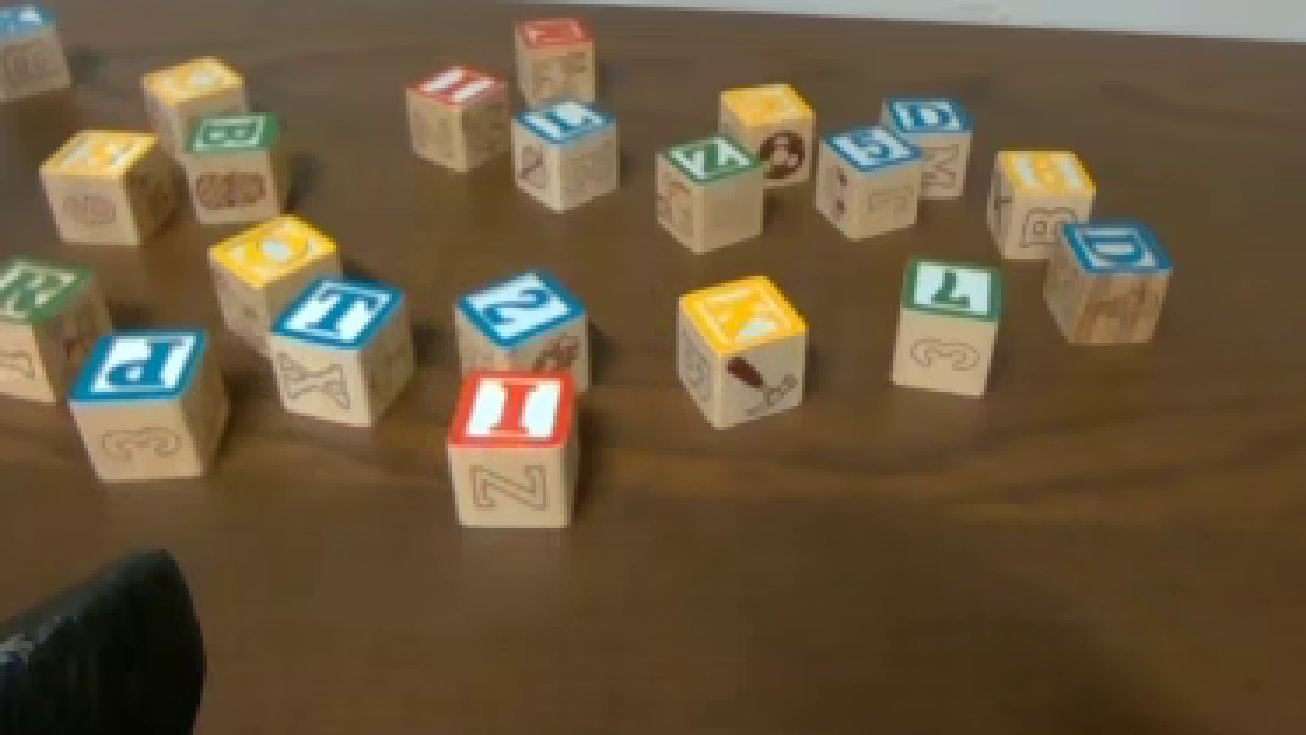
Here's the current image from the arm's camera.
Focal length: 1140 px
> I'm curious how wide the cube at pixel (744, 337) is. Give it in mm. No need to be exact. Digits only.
40
